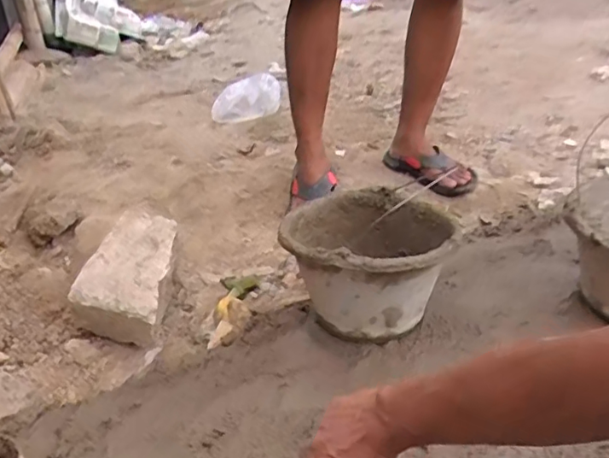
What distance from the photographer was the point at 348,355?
0.798 meters

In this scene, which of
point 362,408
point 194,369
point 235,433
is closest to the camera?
point 362,408

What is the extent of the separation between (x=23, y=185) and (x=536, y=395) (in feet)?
3.837

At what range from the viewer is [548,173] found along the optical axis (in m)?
1.386

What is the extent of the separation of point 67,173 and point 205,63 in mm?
1415

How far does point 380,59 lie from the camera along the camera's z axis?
91.40 inches

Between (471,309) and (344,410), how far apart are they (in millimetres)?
397

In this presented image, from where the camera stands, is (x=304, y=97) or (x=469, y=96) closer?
(x=304, y=97)

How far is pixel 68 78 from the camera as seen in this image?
2.418 metres

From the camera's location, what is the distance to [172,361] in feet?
2.761

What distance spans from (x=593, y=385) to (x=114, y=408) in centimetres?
59.5

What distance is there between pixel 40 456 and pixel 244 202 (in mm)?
685

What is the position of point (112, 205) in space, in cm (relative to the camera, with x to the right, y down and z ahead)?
(-39.7, -4.8, 116.9)

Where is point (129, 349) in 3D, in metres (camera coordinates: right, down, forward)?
(-0.271, 0.186, 0.874)

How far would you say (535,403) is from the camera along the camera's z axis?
36.4 centimetres

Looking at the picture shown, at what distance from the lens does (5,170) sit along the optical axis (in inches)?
50.99

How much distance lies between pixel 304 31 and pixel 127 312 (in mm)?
658

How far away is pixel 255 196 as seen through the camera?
1291mm

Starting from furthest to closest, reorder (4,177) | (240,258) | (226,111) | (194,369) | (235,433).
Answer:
(226,111) → (4,177) → (240,258) → (194,369) → (235,433)

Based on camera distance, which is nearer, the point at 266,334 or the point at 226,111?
the point at 266,334

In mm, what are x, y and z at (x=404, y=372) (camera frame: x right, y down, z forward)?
(135, 193, 760)

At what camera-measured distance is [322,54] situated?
117.2cm

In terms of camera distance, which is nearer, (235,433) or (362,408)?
(362,408)
